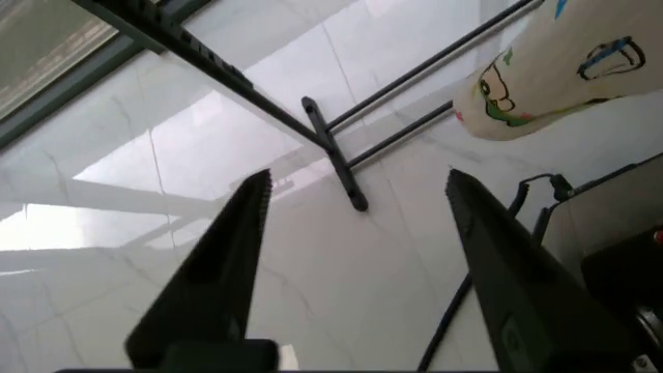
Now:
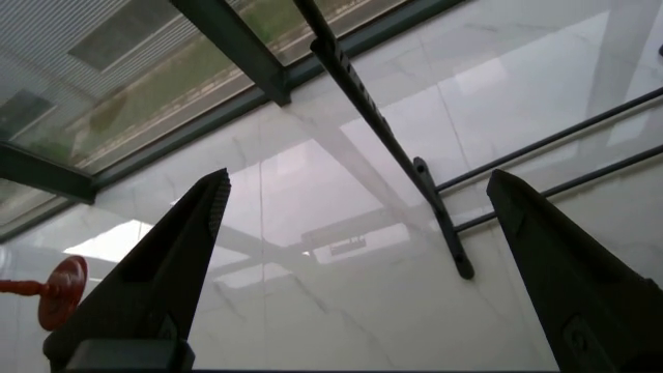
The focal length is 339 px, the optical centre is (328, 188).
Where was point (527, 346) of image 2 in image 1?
[414, 261]
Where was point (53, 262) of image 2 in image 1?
out of view
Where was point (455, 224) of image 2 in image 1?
[347, 160]
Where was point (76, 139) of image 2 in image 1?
out of view
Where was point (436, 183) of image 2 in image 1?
[327, 122]
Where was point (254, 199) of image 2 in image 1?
[148, 162]
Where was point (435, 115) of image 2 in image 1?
[319, 49]
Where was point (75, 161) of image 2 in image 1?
out of view
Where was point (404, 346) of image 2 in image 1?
[312, 281]
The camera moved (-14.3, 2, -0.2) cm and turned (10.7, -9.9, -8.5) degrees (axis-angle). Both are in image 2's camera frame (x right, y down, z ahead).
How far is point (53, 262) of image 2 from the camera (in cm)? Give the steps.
Match in image 1: out of view, so can't triangulate
Depth ≈ 179.0 cm
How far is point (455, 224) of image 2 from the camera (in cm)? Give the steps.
Match in image 1: (347, 160)
Lens distortion: small
Without the rotation = (347, 160) rotated by (-10.7, 9.9, 8.5) degrees = (406, 231)
Parallax in x = 406 - 455 = -49 px
Pixels from centre = 406 - 328 = 78 px
Depth = (focal length · move right - pixels from centre · move ahead) / parallax = (339 · (-14.3) - 78 · (-0.2)) / (-49) = (-4847.7 - (-15.6)) / (-49) = -4832.1 / (-49) = 98.6 cm
